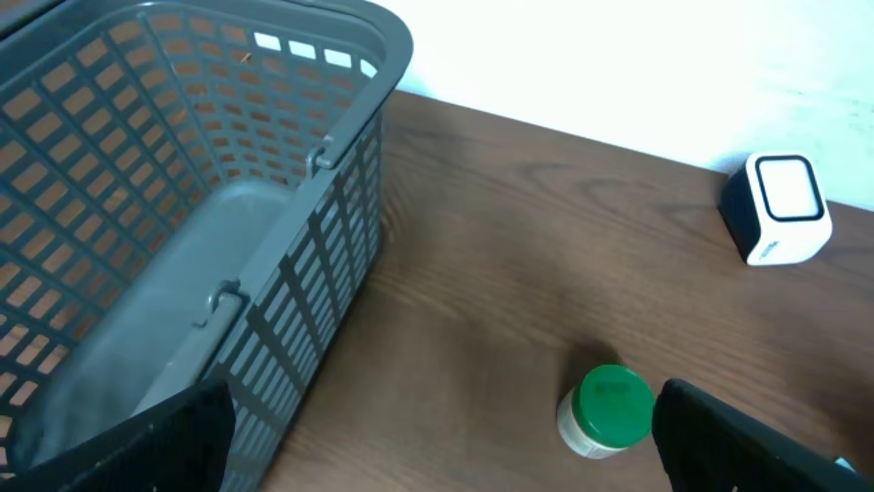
<question>Would you say the green-lidded jar is left or right of the gripper? Tell me briefly.</question>
<answer>Easy: right.</answer>
<question>Forward distance along the approach axis, fingertips to the green-lidded jar? Tell me briefly.</question>
<answer>Close to 8 inches.</answer>
<question>Up or down, in the image from the gripper's camera, to point the fingers at the green-lidded jar? Tell me briefly.</question>
<answer>Go down to aim at the green-lidded jar.</answer>
